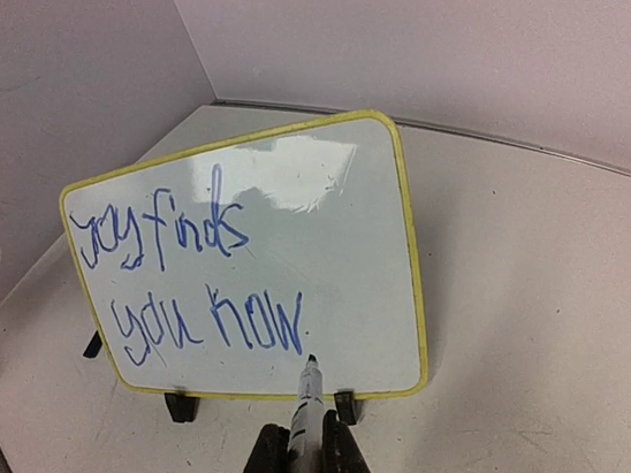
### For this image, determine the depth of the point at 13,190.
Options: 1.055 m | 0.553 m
0.553 m

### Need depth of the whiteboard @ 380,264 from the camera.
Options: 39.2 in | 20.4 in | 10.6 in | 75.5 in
10.6 in

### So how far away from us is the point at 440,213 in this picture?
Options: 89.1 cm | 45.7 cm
45.7 cm

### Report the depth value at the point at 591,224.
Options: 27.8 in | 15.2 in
15.2 in

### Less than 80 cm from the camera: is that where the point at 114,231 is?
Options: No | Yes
Yes

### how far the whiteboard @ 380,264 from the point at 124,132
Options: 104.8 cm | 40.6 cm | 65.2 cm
65.2 cm

